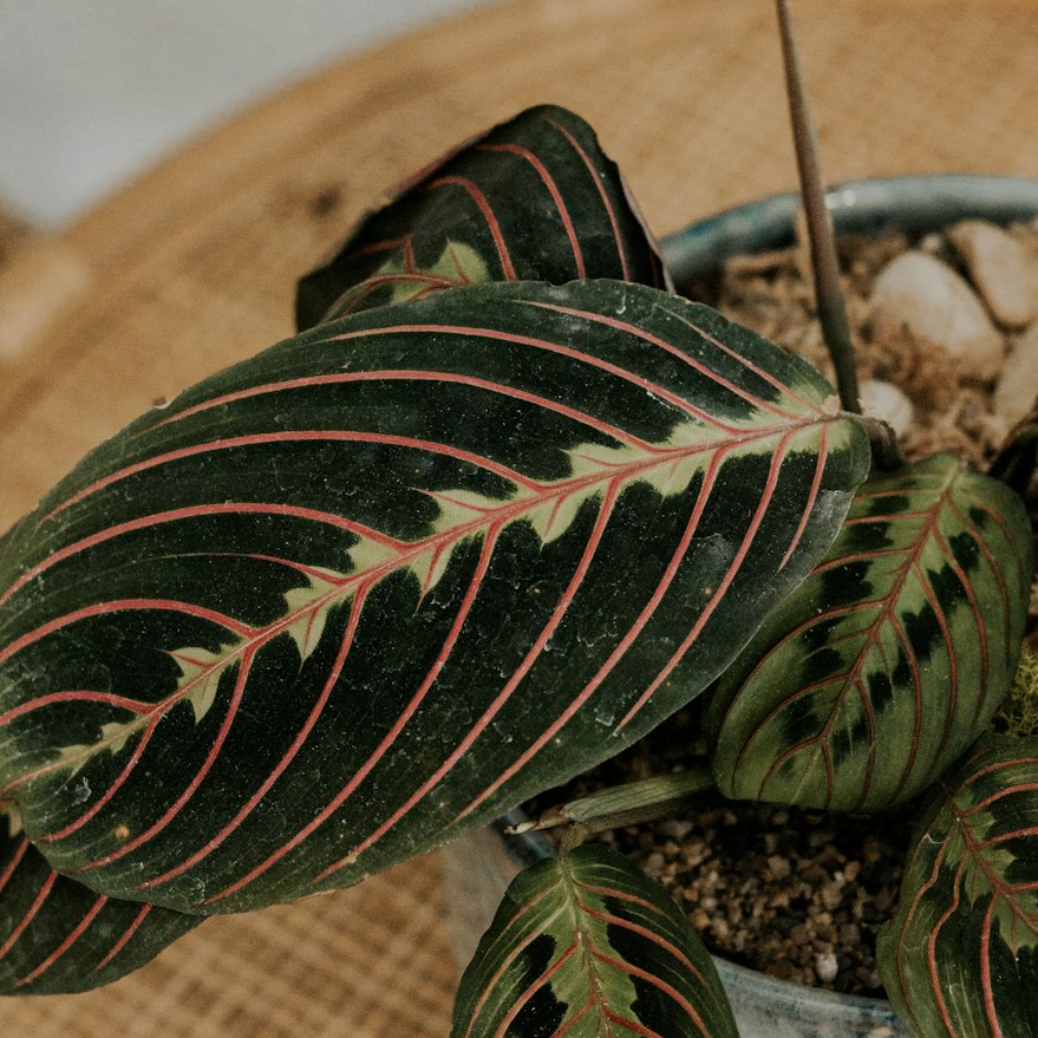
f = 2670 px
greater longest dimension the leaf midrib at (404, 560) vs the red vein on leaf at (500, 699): the leaf midrib
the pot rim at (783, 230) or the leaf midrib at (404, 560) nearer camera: the leaf midrib
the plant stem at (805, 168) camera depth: 38.4 centimeters
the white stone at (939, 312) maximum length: 2.4 centimeters
